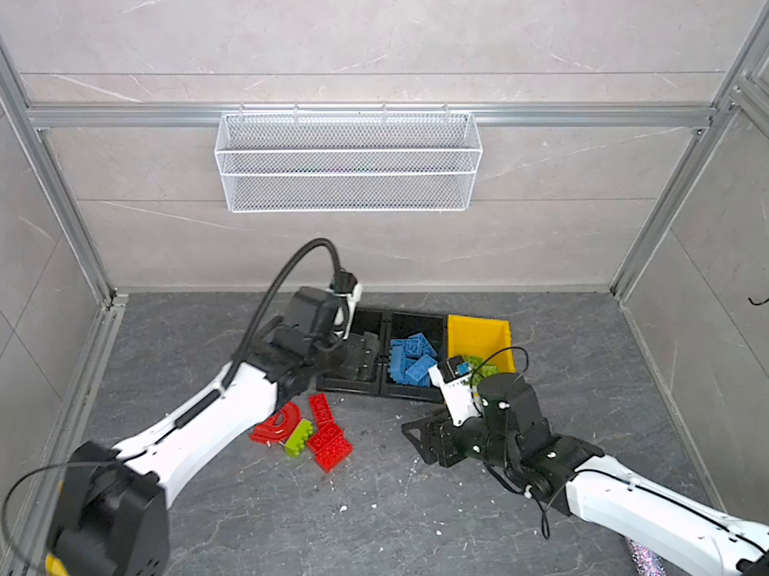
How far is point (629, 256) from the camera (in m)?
1.20
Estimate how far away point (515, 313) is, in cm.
120.0
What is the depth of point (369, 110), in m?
0.91
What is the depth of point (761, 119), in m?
0.83
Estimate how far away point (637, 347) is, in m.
1.21
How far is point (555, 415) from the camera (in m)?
1.03
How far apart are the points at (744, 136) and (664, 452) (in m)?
0.56
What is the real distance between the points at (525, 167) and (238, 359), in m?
0.73
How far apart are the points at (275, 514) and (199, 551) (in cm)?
13.1
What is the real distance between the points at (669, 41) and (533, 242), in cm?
42.5
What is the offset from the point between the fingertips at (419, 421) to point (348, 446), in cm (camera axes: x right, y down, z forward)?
-10.9, 6.4, 12.1
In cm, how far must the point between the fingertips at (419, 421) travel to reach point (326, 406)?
22.8
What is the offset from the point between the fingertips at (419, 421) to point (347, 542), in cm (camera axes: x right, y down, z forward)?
-11.3, 19.9, 2.2
